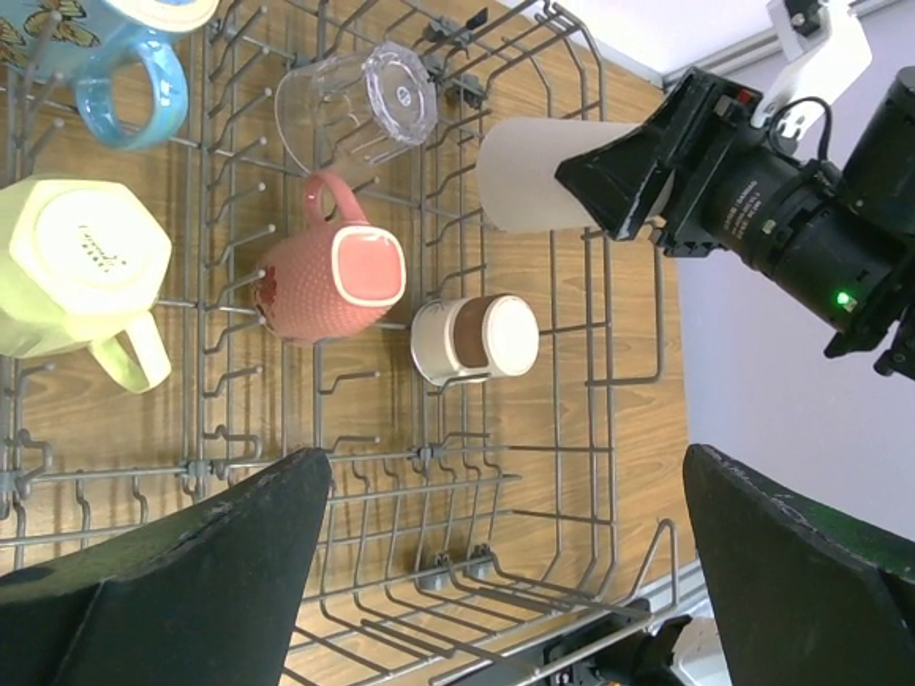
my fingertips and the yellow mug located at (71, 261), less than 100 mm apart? No
